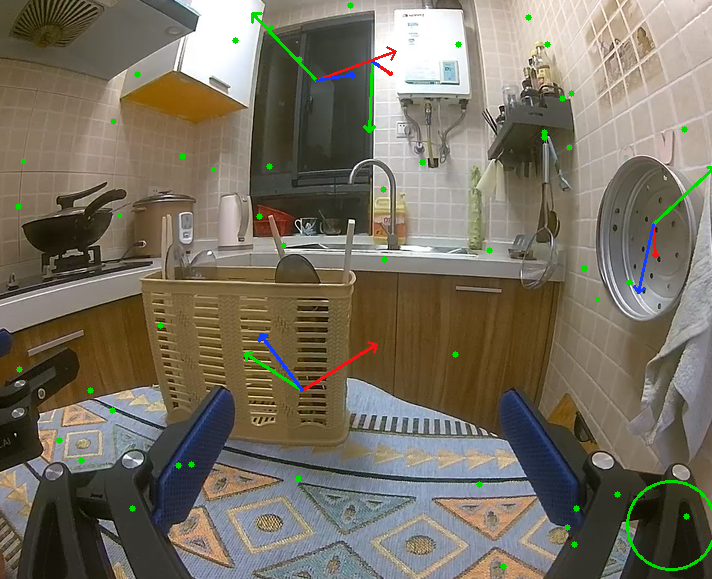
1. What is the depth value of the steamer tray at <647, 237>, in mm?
That's 399 millimeters.
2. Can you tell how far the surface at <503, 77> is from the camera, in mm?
1137 millimeters, roughly.
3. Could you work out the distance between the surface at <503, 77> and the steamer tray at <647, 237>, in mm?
Around 1145 millimeters.
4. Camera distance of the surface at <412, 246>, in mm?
That's 1468 millimeters.
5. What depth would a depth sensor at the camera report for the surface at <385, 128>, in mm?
Roughly 1474 millimeters from the viewpoint.
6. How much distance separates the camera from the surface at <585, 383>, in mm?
633 millimeters.
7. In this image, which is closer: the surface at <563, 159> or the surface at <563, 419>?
Closer: the surface at <563, 419>
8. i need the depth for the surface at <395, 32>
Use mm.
Looks like 1237 millimeters.
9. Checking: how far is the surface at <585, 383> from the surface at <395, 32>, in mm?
It comes to 1656 millimeters.
